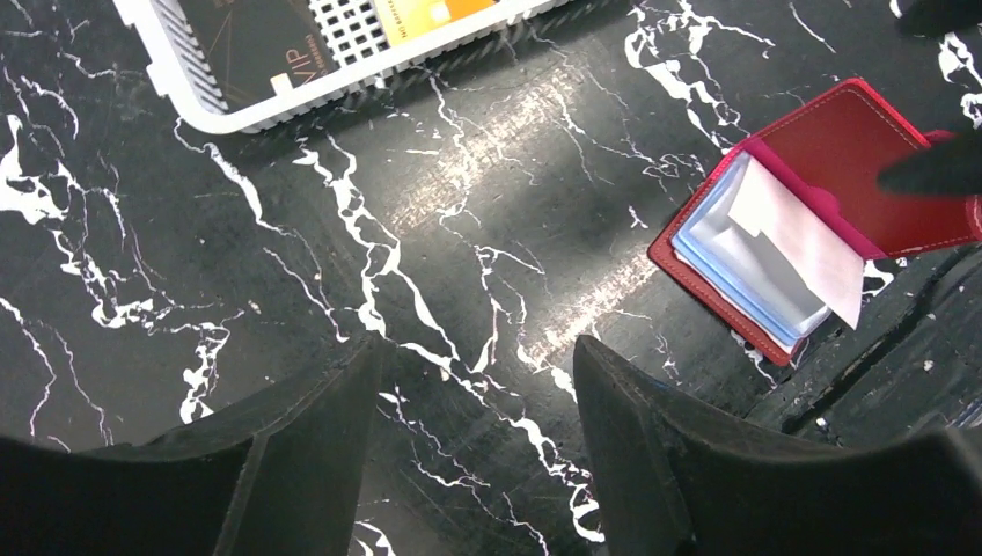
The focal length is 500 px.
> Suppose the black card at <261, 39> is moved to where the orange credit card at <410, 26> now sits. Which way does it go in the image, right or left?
right
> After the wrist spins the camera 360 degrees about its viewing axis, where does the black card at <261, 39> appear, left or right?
left
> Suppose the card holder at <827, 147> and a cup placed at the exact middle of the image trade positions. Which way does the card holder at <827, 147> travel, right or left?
left
